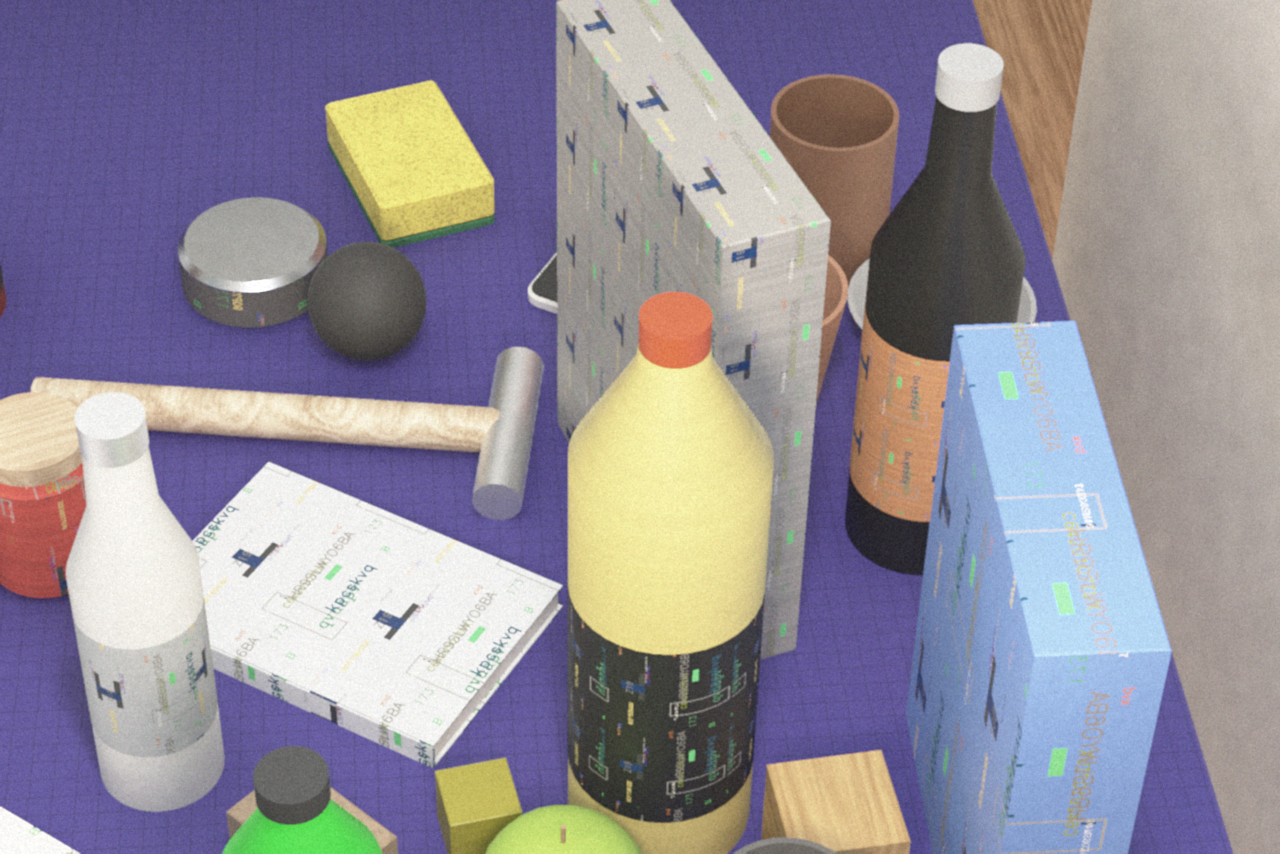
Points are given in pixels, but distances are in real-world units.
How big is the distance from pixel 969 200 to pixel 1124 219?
665 millimetres

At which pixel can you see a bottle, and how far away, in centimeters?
(140,621), 125.1 centimeters

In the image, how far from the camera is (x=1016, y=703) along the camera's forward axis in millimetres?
1114

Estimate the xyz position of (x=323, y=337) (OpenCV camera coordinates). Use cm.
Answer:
(-17.7, -5.0, 155.7)

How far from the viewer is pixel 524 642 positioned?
4.654 feet

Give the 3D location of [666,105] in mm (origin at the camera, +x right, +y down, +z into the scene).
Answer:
(12, -149, 1293)

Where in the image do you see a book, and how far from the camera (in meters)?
[363,612], 1.416 meters

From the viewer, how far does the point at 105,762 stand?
1.33 m

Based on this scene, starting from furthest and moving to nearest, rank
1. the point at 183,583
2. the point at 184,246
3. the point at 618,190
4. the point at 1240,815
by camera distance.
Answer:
the point at 1240,815
the point at 184,246
the point at 618,190
the point at 183,583

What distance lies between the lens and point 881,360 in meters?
1.38

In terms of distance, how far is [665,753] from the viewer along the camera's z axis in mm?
1256

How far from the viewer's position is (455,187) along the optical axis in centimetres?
164.4

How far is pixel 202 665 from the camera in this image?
129.8 cm

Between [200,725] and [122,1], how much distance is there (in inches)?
26.87

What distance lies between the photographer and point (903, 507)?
143.4 centimetres

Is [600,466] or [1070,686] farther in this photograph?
[600,466]

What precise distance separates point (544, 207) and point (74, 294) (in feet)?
0.93

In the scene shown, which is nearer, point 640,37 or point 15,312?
point 640,37

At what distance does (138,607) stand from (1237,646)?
2.522ft
